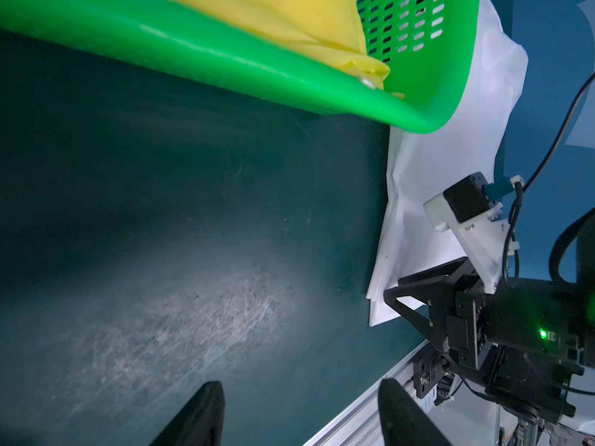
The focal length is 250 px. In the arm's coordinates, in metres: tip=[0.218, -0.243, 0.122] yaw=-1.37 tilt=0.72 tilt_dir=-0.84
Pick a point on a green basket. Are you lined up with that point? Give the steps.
Green basket: at (259, 73)
Going straight down, the gripper lands at: (214, 286)
Offset right in the picture ≈ -0.008 m (measured in the arm's xy plane; from this camera angle, the point appears right of the landing spot)
Offset up in the picture ≈ 0.102 m
Picture right, in the arm's axes = (cos(yaw), sin(yaw)) = (cos(-1.37), sin(-1.37)) = (0.199, -0.980)
Picture up, in the arm's axes = (-sin(yaw), cos(yaw)) = (0.980, 0.199)
Move = offset right × picture right + offset up × picture up = -0.008 × (0.199, -0.980) + 0.102 × (0.980, 0.199) = (0.098, 0.028) m
Goal = tip + move = (0.218, -0.243) + (0.098, 0.028) = (0.316, -0.215) m
Distance to move = √(0.098² + 0.028²) = 0.102 m
Lined up (within 0.02 m)? 0.102 ≥ 0.02, so no
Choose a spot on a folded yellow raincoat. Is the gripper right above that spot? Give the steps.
Folded yellow raincoat: at (279, 19)
Going straight down, the gripper lands at: (214, 286)
Offset right in the picture ≈ 0.033 m
Offset up in the picture ≈ 0.158 m
Picture right, in the arm's axes = (cos(yaw), sin(yaw)) = (cos(-1.37), sin(-1.37)) = (0.199, -0.980)
Picture up, in the arm's axes = (-sin(yaw), cos(yaw)) = (0.980, 0.199)
Move = offset right × picture right + offset up × picture up = 0.033 × (0.199, -0.980) + 0.158 × (0.980, 0.199) = (0.161, -0.001) m
Goal = tip + move = (0.218, -0.243) + (0.161, -0.001) = (0.379, -0.244) m
Distance to move = √(0.161² + (-0.001)²) = 0.161 m
Lined up (within 0.02 m)? 0.161 ≥ 0.02, so no
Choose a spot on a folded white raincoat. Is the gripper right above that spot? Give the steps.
Folded white raincoat: at (441, 154)
Going straight down, the gripper lands at: (214, 286)
Offset right in the picture ≈ 0.258 m
Offset up in the picture ≈ 0.103 m
Picture right, in the arm's axes = (cos(yaw), sin(yaw)) = (cos(-1.37), sin(-1.37)) = (0.199, -0.980)
Picture up, in the arm's axes = (-sin(yaw), cos(yaw)) = (0.980, 0.199)
Move = offset right × picture right + offset up × picture up = 0.258 × (0.199, -0.980) + 0.103 × (0.980, 0.199) = (0.152, -0.232) m
Goal = tip + move = (0.218, -0.243) + (0.152, -0.232) = (0.370, -0.475) m
Distance to move = √(0.152² + (-0.232)²) = 0.277 m
Lined up (within 0.02 m)? 0.277 ≥ 0.02, so no
